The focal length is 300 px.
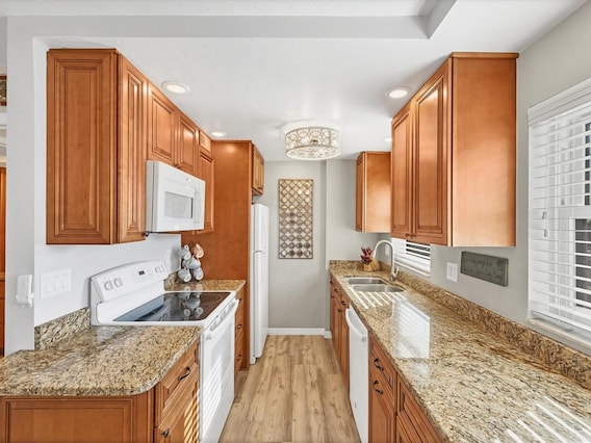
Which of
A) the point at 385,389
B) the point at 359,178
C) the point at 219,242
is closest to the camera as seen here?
the point at 385,389

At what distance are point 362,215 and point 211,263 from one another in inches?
70.4

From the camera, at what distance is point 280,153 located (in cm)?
367

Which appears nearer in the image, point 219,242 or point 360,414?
point 360,414

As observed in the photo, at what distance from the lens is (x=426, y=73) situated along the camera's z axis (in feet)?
5.38

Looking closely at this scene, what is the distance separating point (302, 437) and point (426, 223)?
173cm

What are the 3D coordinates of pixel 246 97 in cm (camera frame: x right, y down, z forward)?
(-32, -82, 200)

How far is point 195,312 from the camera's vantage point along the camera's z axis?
1984 millimetres

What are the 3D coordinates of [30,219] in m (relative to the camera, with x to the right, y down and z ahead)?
(-1.21, -0.01, 1.41)

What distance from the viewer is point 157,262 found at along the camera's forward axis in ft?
7.92

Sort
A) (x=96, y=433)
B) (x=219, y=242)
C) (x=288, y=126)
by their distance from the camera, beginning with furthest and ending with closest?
(x=219, y=242), (x=288, y=126), (x=96, y=433)

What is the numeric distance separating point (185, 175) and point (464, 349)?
1.96 meters

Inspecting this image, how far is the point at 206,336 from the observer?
1.78 metres

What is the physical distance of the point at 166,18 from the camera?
1.38m

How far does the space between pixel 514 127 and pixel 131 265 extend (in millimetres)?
2415

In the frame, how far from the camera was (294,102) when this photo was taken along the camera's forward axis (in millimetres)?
2057

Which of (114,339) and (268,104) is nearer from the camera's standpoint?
(114,339)

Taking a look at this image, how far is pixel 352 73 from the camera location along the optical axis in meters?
1.64

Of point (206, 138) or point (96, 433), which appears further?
point (206, 138)

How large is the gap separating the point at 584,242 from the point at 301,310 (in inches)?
132

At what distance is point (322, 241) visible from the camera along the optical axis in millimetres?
4154

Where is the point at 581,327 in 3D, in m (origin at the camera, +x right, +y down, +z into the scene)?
(1.06, 0.39, 1.11)

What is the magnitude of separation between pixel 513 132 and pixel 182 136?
211 cm
